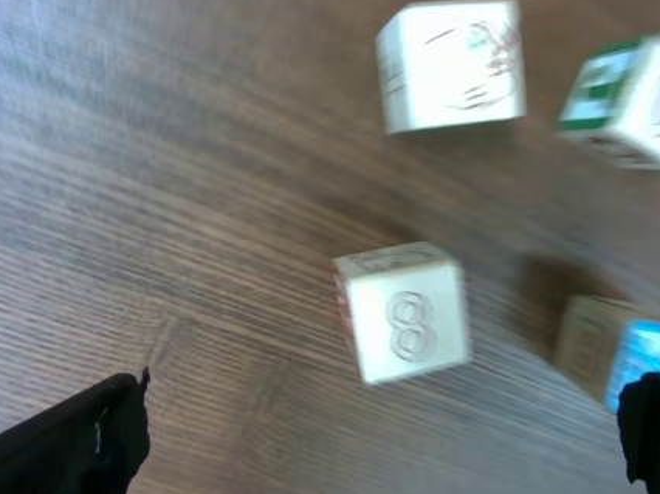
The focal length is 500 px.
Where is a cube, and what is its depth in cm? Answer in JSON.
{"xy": [450, 41], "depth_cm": 14.1}
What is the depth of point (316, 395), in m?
0.174
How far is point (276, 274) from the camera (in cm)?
16.6
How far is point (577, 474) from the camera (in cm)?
20.4
